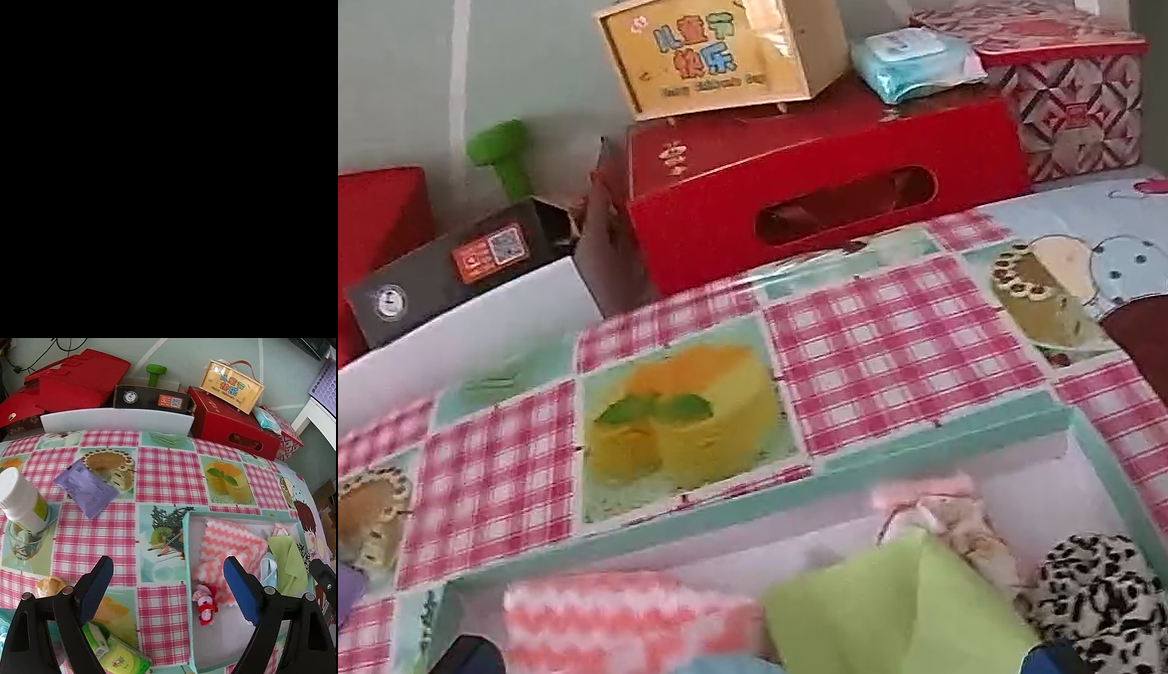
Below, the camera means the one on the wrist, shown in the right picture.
<question>How far does the camera sit from the shallow teal-rimmed tray at (753,520) in inches?</question>
<answer>9.6</answer>
<question>Point (512,382) and the shallow teal-rimmed tray at (753,520): distance in inches?</question>
<answer>9.3</answer>
<question>Please report the distance between the lens and point (613,42). In inches, please.</question>
<answer>22.2</answer>
<question>Distance from camera: which is greater, the small pink pouch at (934,516) or point (1009,605)?</question>
<answer>small pink pouch at (934,516)</answer>
<question>Using depth, how far is point (613,42) from point (908,295) in inches?</question>
<answer>16.3</answer>
<question>Distance of point (350,454) from the lens in inches?</question>
<answer>16.1</answer>
